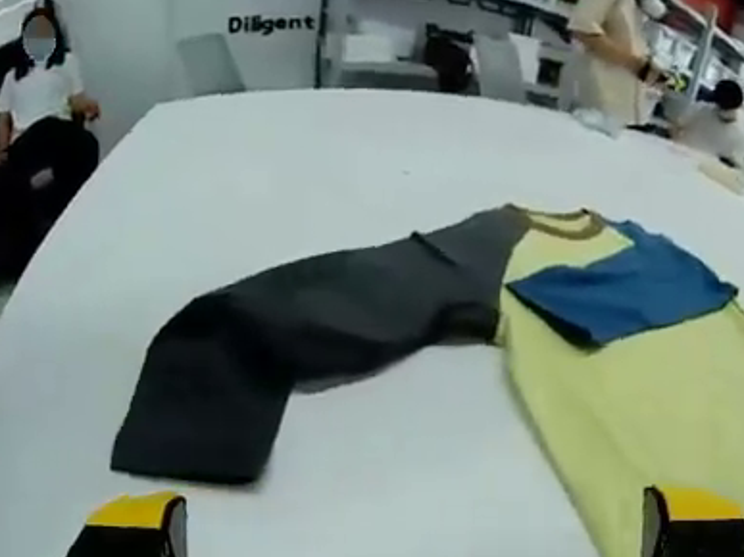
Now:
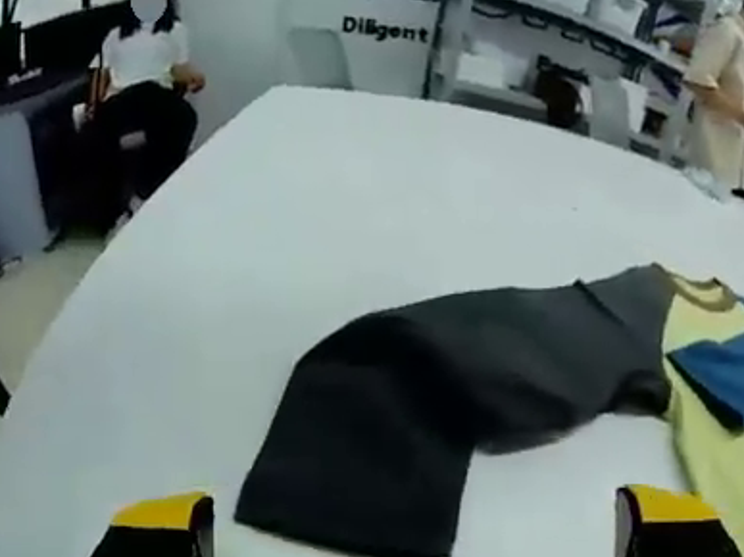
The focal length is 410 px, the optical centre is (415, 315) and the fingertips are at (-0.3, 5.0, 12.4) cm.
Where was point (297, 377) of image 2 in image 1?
[149, 356]
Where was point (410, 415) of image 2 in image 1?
[236, 372]
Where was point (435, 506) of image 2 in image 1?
[254, 439]
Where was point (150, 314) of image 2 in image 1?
[53, 329]
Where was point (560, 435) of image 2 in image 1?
[374, 371]
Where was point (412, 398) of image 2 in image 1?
[235, 357]
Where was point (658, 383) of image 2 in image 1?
[483, 311]
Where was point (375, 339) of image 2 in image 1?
[205, 314]
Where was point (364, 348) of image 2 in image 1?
[197, 323]
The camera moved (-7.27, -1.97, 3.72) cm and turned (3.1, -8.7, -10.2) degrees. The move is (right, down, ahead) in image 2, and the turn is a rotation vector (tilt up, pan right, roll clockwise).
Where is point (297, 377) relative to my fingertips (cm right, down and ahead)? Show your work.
Match in image 1: (149, 356)
Lens distortion: too large to triangulate
Depth by eye ≈ 19.7 cm
Right of the camera ≈ -5.9 cm
Down from the camera ≈ 3.1 cm
Offset = (right, down, depth) - fingertips = (-5.9, 3.1, 19.7) - (-0.3, 5.0, 12.4) = (-5.6, -1.9, 7.3) cm
Would the fingertips close on that exact spot? no
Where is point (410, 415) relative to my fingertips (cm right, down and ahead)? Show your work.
Match in image 1: (236, 372)
Lens distortion: too large to triangulate
Depth by eye ≈ 19.5 cm
Right of the camera ≈ -0.3 cm
Down from the camera ≈ 4.9 cm
Offset = (right, down, depth) - fingertips = (-0.3, 4.9, 19.5) - (-0.3, 5.0, 12.4) = (0.0, -0.1, 7.1) cm
Would the fingertips close on that exact spot? no
